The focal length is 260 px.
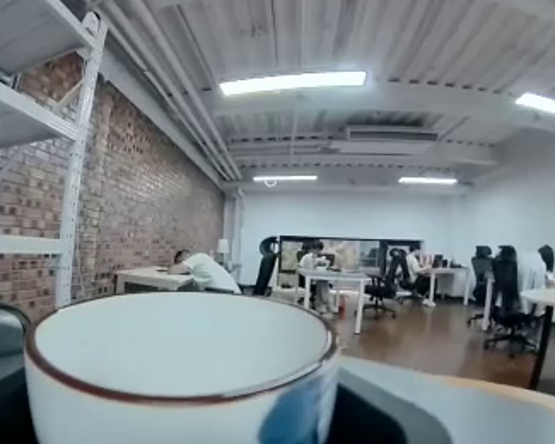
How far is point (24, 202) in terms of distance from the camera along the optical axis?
901mm

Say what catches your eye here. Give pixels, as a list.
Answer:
- cup (178, 402)

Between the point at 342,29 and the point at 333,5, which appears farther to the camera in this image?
the point at 342,29

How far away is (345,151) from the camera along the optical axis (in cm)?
409.1

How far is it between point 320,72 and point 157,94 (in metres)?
1.651

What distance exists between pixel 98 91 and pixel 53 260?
1254 mm

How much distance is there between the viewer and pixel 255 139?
4.174 m

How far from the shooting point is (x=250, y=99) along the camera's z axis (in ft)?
8.921

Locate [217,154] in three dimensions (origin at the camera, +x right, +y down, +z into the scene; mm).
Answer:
(-850, -1013, 3707)

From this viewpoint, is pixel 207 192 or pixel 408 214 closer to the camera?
pixel 207 192

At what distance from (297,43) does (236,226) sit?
3410 mm

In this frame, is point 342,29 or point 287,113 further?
point 287,113

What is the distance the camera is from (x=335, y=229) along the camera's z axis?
507.3cm

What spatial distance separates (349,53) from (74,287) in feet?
9.984

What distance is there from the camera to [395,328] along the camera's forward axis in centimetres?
333.4

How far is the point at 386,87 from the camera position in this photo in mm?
2727

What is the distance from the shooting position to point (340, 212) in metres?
5.061

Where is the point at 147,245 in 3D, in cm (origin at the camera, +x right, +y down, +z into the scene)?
(-126.5, 23.7, 231.5)
